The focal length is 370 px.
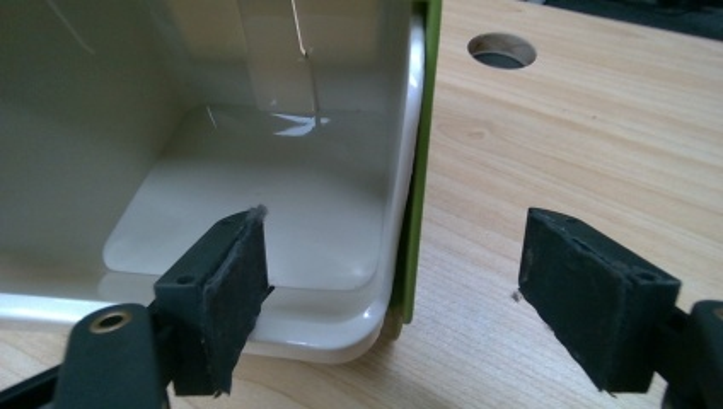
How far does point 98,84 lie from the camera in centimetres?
17.7

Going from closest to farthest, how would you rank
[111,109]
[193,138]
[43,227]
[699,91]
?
[43,227] < [111,109] < [193,138] < [699,91]

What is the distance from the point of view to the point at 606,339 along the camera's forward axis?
68 mm

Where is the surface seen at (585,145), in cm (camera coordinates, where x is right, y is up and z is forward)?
(13.2, 3.4, 21.7)

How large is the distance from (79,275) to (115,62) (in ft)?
0.35

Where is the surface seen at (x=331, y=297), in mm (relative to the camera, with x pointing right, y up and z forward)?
(-13, -40, 160)

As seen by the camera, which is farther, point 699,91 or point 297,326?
point 699,91

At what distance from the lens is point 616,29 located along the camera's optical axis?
0.29m

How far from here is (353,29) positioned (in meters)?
0.19

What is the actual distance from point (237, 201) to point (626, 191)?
0.677ft

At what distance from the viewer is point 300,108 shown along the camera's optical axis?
0.23 meters

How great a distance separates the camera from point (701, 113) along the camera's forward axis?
0.23 meters

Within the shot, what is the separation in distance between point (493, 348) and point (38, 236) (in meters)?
0.19

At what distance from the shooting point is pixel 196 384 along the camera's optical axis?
0.06 m

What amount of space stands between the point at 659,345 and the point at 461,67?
0.24m

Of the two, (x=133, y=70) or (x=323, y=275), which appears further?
(x=133, y=70)

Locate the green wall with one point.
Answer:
[423, 154]

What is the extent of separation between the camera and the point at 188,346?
0.207ft
